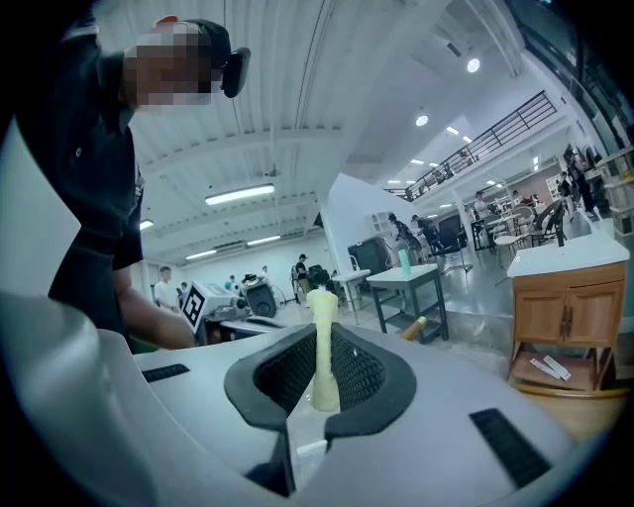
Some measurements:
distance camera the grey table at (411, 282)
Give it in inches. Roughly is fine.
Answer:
approximately 42 inches
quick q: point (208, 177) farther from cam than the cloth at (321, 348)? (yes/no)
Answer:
yes
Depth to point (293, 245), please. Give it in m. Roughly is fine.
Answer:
approximately 4.97 meters
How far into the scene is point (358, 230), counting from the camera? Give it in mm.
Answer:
approximately 3643 millimeters
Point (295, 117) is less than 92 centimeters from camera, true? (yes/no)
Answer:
no
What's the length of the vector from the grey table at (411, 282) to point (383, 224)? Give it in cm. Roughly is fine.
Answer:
approximately 351 centimeters
